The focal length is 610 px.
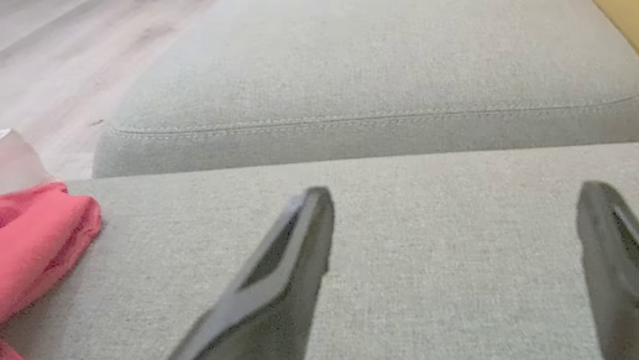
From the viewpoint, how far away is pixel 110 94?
1.605 m

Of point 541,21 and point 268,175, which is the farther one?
point 541,21

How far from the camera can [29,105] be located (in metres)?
1.618

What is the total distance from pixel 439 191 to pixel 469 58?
0.261 m

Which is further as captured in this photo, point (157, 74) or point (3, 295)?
point (157, 74)

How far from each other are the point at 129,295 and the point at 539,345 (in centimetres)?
18.1

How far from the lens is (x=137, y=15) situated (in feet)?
7.384

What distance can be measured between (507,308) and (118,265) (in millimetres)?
186

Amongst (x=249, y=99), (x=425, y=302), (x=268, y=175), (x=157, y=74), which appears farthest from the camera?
(x=157, y=74)

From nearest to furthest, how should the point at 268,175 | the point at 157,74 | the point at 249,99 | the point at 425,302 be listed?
the point at 425,302
the point at 268,175
the point at 249,99
the point at 157,74

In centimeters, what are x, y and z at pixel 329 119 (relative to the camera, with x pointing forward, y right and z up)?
(54.4, 1.0, 5.3)

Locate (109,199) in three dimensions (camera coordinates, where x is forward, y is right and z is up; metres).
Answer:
(0.388, -0.120, -0.011)

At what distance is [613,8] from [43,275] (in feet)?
2.387

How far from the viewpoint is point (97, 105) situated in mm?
1559

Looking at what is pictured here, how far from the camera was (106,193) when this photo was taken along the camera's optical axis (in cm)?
40.0

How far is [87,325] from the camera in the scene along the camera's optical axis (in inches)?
10.99

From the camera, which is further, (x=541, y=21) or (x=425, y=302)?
(x=541, y=21)

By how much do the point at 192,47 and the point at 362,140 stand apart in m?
0.249

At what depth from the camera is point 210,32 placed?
71.5 cm

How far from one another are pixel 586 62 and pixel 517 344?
39.8cm

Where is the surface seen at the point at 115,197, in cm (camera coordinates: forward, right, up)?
(39.0, -11.7, -1.0)

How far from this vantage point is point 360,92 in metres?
0.552

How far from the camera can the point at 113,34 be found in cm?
208.4
